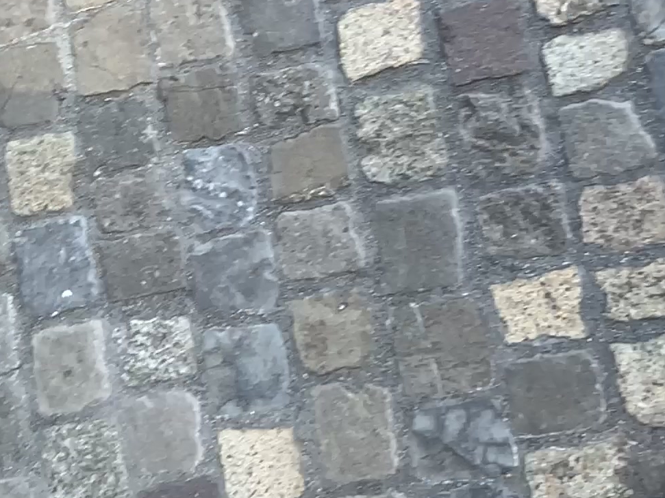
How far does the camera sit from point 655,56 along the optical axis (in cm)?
117

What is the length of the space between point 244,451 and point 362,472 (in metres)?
0.13

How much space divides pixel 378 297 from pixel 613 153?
0.96 ft

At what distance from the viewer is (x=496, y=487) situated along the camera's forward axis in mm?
1163

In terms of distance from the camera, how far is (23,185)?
1281mm

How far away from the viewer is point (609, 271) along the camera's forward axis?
1.16 m

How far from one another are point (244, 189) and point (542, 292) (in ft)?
1.13

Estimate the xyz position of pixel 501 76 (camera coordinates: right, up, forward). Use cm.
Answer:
(18, 19, 120)

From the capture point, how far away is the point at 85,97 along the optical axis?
1.28m

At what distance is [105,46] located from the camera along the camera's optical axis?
1280 mm

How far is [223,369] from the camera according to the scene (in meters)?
1.22

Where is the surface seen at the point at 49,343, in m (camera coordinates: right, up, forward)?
(-0.33, -0.11, 1.26)

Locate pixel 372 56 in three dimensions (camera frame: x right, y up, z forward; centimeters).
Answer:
(5, 22, 122)

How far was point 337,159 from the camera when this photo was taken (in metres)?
1.22

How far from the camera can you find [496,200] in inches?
46.7
